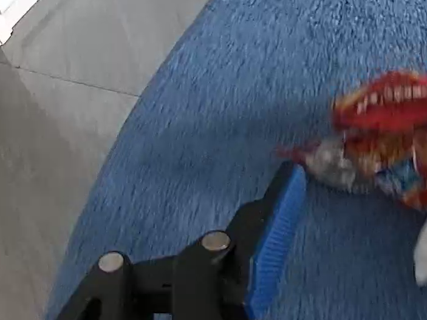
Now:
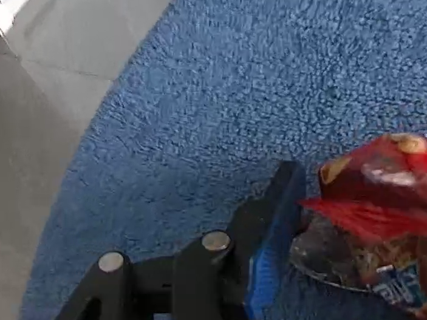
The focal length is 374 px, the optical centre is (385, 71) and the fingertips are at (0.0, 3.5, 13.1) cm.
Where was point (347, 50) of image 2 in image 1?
[346, 37]
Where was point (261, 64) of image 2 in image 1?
[284, 47]
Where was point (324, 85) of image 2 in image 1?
[331, 59]
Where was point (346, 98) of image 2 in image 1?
[346, 67]
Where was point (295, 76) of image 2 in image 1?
[309, 54]
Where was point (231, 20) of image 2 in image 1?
[258, 17]
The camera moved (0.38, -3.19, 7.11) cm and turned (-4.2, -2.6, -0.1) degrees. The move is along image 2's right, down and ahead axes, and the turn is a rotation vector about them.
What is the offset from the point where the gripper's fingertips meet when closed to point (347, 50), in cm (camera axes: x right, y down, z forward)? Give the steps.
In image 1: (346, 37)
Lens distortion: small
Without the rotation = (346, 37) rotated by (4.2, 2.6, 0.1) degrees = (363, 9)
Disparity in y = 9 − 50 = -41 px
Pixels from centre = 9 − 71 = -62 px
Depth = (focal length × move down − pixels from centre × move ahead) / disparity = (374 × (-3.19) − (-62) × 7.11) / (-41) = (-1193.06 − (-440.82)) / (-41) = -752.24 / (-41) = 18.3 cm
Right of the camera = (x − centre x) × depth / focal length = (347 − 385) × 18.3 / 374 = -1.9 cm
Down from the camera = (y − centre y) × depth / focal length = (50 − 71) × 18.3 / 374 = -1.0 cm
From the fingertips = (right, down, depth) − fingertips = (-1.9, -1.0, 18.3) − (0.0, 3.5, 13.1) = (-1.9, -4.5, 5.2) cm
Between the fingers? no
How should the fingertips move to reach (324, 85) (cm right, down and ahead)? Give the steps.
In image 1: (331, 59)
Lens distortion: small
Without the rotation = (331, 59) rotated by (4.2, 2.6, 0.1) degrees = (348, 32)
Disparity in y = 32 − 85 = -53 px
Pixels from centre = 32 − 71 = -39 px
Depth = (focal length × move down − pixels from centre × move ahead) / disparity = (374 × (-3.19) − (-39) × 7.11) / (-53) = (-1193.06 − (-277.29)) / (-53) = -915.77 / (-53) = 17.3 cm
Right of the camera = (x − centre x) × depth / focal length = (324 − 385) × 17.3 / 374 = -2.8 cm
Down from the camera = (y − centre y) × depth / focal length = (85 − 71) × 17.3 / 374 = 0.6 cm
From the fingertips = (right, down, depth) − fingertips = (-2.8, 0.6, 17.3) − (0.0, 3.5, 13.1) = (-2.8, -2.9, 4.2) cm
Between the fingers? no
